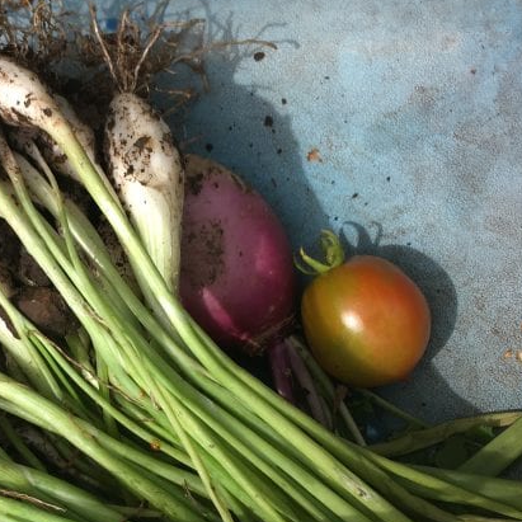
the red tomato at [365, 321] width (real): 0.047 meters
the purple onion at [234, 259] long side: 0.073 meters
